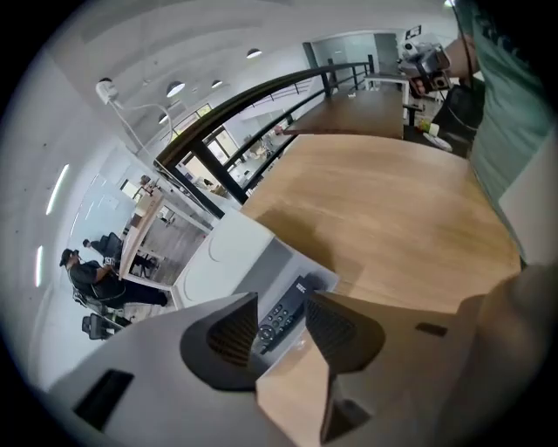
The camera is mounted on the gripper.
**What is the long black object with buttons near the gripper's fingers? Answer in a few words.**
A remote control

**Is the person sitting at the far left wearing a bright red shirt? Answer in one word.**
No

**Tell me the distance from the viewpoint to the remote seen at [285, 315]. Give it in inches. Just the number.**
8

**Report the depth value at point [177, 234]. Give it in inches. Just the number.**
86

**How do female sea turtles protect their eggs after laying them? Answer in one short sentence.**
They bury their eggs in the sand.

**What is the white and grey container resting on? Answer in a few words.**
A light wooden table

